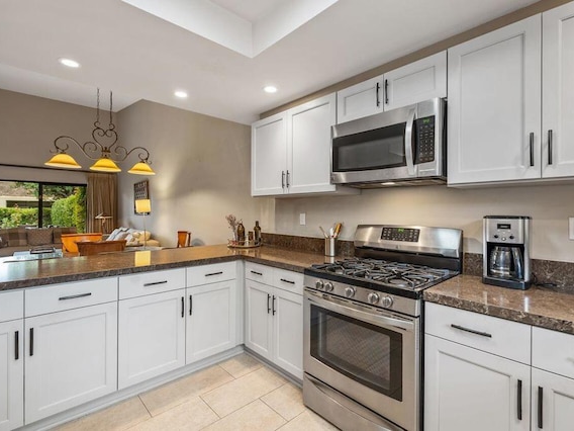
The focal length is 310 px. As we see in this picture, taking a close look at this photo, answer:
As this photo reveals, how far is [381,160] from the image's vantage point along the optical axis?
203 cm

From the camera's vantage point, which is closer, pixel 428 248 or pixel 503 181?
pixel 503 181

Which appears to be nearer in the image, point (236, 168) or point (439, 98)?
point (439, 98)

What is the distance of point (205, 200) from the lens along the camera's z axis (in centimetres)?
504

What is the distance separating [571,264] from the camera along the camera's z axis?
5.13ft

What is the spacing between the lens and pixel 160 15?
5.58 ft

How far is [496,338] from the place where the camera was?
4.27 feet

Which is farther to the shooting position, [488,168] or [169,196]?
[169,196]

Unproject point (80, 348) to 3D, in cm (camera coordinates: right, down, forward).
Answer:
(-127, 82, 192)

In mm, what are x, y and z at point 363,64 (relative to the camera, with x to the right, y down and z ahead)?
(558, -1103, 2237)

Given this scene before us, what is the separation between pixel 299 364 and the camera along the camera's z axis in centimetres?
222

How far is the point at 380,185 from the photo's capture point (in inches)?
91.6

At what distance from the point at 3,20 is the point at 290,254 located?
7.85ft

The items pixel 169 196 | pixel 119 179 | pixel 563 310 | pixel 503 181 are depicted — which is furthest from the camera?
pixel 119 179

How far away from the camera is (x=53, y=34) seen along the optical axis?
6.15 ft

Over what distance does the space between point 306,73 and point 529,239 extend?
1.82 meters

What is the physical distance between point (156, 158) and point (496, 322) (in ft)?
21.9

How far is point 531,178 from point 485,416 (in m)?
1.12

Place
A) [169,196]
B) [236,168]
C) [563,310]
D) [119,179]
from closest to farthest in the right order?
1. [563,310]
2. [236,168]
3. [169,196]
4. [119,179]

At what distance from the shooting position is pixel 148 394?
7.28ft

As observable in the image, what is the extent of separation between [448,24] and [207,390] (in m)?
2.87

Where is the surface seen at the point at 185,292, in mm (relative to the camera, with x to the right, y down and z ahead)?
(-782, 596, 2387)

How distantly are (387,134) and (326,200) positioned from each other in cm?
97
